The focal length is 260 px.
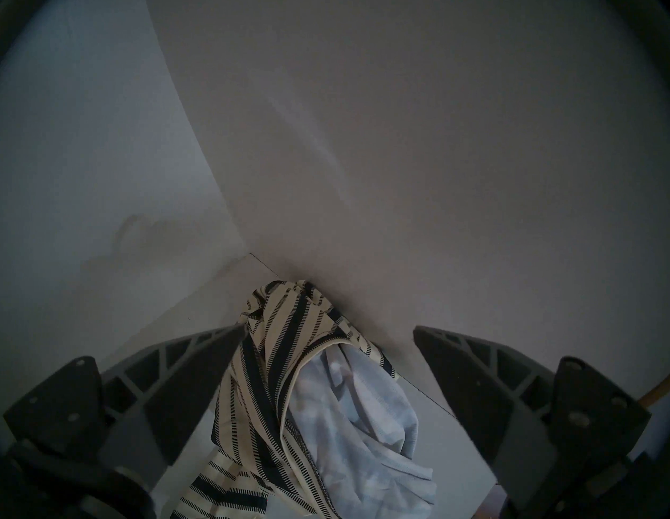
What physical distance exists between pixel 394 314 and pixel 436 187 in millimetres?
146

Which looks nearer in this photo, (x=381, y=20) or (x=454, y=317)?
(x=381, y=20)

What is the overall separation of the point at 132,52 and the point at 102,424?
0.398m

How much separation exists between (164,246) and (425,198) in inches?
15.97

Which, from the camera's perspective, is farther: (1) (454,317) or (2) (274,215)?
(2) (274,215)

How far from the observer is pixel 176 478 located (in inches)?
10.05

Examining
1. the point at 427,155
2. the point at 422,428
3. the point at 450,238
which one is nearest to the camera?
the point at 427,155

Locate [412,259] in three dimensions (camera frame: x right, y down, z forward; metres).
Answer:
(0.055, 0.000, 0.181)

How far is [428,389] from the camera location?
11.33 inches

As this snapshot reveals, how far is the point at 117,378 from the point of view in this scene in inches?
2.25

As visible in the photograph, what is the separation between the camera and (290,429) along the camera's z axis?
0.227 m

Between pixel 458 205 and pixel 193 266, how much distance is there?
0.446 m

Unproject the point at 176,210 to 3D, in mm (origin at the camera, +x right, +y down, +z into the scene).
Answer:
(-245, -75, 380)

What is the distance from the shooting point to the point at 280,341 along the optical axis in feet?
0.893

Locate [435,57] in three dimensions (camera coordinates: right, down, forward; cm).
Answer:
(4.1, -8.2, 9.3)

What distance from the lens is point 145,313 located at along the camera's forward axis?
41.2cm

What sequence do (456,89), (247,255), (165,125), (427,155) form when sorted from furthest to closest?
(247,255)
(165,125)
(427,155)
(456,89)

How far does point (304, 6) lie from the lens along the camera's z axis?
114 mm

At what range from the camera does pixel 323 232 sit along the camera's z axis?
250mm

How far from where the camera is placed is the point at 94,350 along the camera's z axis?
361 mm

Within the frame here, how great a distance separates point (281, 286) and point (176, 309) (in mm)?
247

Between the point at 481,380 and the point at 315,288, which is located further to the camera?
the point at 315,288

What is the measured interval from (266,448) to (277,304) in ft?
0.496
